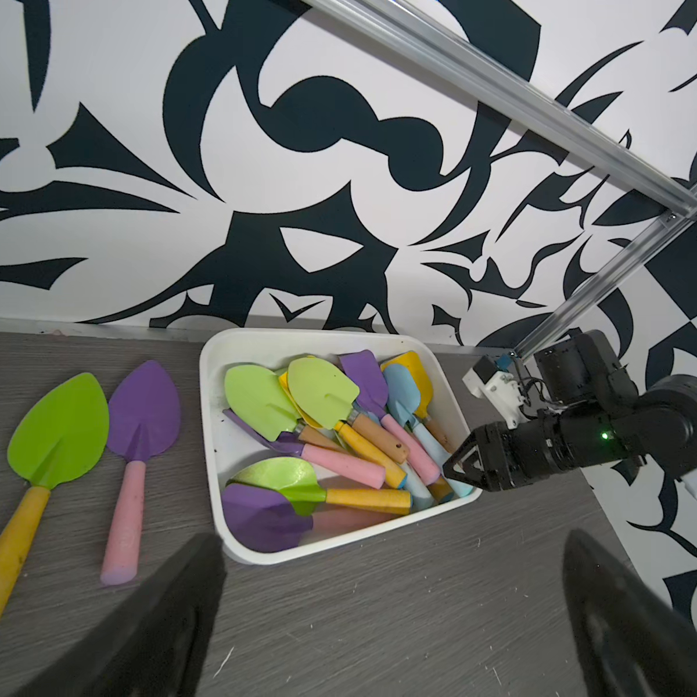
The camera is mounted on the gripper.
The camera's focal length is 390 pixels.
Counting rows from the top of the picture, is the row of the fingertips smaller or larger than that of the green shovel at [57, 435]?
larger
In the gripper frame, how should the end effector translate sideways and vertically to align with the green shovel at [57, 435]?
left by 31.5cm, down by 16.3cm
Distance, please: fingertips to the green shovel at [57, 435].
about 42.4cm
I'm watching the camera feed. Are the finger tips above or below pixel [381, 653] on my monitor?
above
